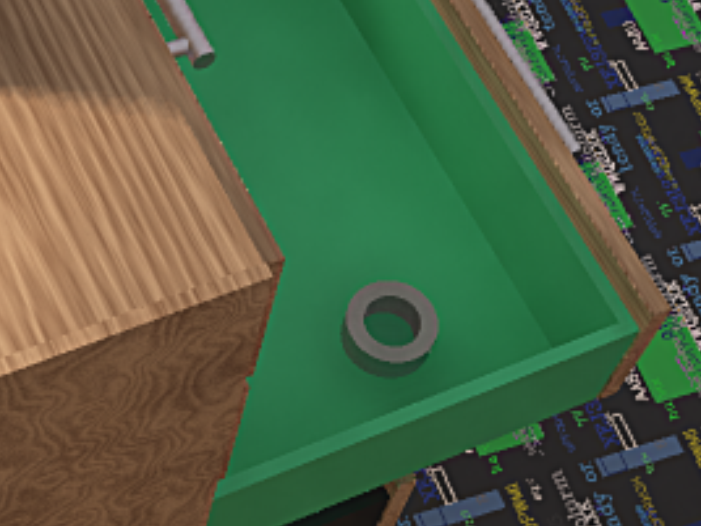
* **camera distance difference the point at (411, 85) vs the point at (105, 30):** 38.6 cm
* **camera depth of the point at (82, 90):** 69.9 cm
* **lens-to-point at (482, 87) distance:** 103.7 cm
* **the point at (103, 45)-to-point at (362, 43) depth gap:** 42.7 cm
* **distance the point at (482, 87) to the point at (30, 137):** 40.5 cm
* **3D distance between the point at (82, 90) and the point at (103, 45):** 2.3 cm
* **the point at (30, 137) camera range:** 68.4 cm
